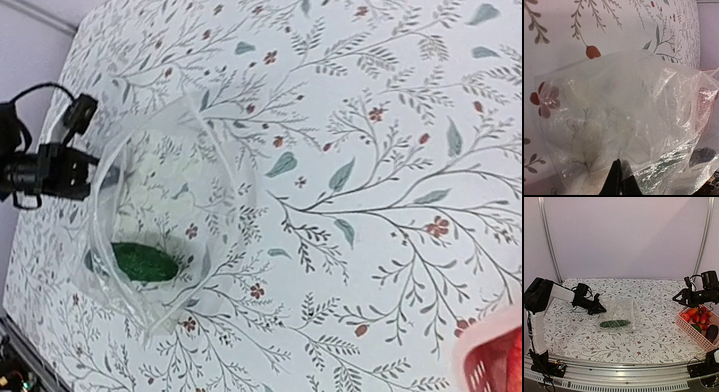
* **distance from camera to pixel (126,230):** 46.7 centimetres
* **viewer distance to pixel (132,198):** 47.5 centimetres
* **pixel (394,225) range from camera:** 27.7 centimetres
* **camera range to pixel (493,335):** 15.1 centimetres
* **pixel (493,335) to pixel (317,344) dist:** 16.0 centimetres
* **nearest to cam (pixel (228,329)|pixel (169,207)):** Pixel (228,329)
